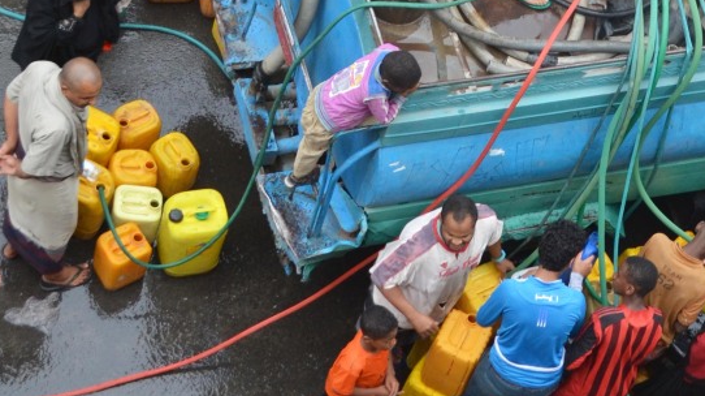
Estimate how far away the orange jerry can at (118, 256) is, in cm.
743.4
